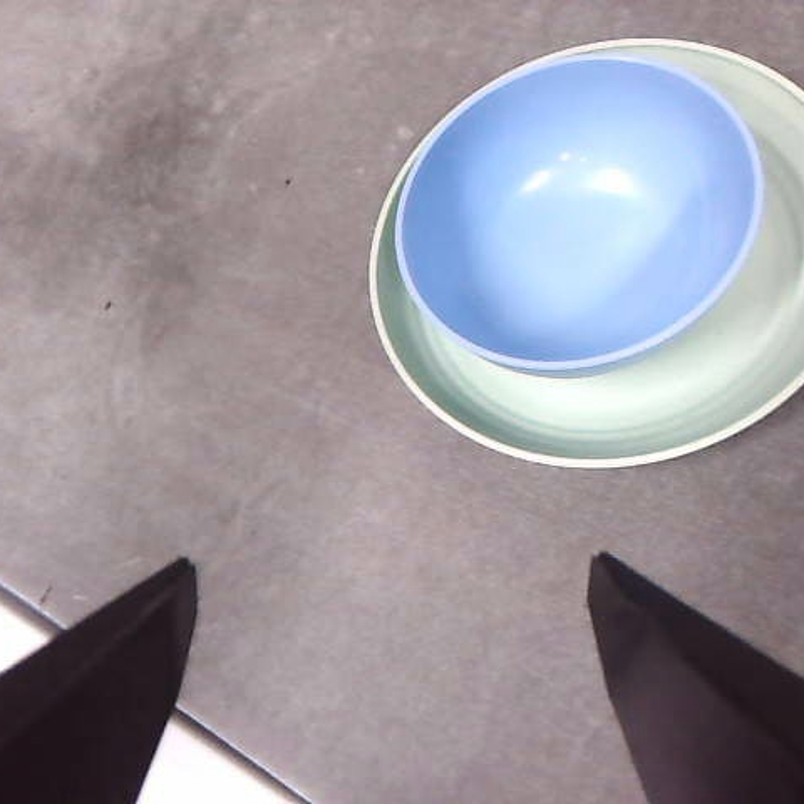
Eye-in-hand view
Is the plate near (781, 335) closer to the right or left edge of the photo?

right

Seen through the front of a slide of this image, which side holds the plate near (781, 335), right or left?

right

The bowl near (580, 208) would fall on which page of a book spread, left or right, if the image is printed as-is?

right

